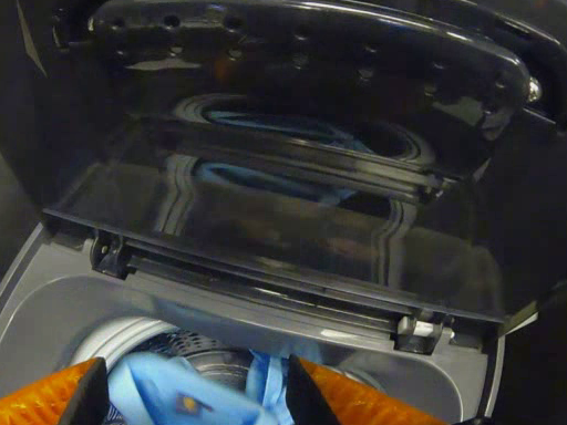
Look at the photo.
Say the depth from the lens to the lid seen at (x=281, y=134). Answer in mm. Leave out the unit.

146

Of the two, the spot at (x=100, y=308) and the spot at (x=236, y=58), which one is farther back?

spot at (x=100, y=308)

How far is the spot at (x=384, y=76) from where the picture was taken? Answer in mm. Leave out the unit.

114

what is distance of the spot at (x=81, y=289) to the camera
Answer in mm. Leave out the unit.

219

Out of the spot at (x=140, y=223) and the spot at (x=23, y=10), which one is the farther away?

spot at (x=140, y=223)

